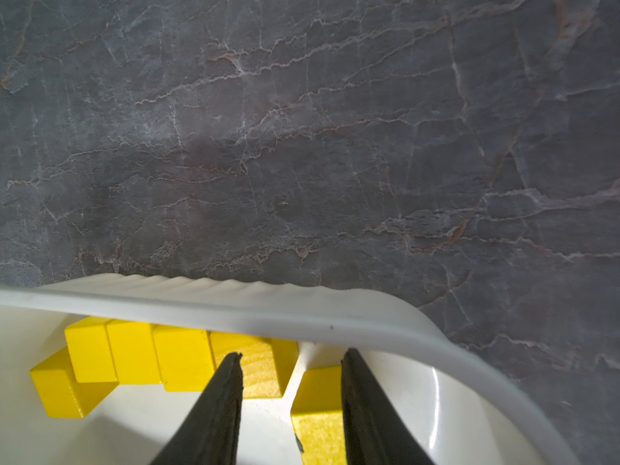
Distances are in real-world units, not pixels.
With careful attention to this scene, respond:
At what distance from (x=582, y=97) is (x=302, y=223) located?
0.395 ft

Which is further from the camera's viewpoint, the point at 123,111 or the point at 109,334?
the point at 123,111

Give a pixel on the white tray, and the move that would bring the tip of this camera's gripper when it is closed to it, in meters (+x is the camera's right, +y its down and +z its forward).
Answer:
(245, 314), offset (-0.011, -0.027, -0.024)

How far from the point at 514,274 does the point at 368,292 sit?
0.060 meters

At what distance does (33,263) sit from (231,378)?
0.681 ft

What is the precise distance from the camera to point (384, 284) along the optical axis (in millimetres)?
129

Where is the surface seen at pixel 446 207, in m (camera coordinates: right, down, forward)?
(0.060, -0.011, 0.121)

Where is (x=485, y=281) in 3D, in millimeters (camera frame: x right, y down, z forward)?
(76, 20, 121)

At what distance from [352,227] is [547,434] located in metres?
0.086

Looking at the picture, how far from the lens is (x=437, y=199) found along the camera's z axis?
0.398 ft

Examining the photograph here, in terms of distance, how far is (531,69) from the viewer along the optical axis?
0.110 meters

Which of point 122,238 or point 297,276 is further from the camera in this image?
point 122,238

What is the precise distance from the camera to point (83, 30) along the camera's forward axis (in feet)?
0.485

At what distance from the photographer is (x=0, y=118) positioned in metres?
0.169

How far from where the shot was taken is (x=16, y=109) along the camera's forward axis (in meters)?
0.165

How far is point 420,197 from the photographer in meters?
0.122

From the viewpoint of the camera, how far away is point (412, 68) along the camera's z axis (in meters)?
0.118

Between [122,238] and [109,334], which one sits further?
[122,238]
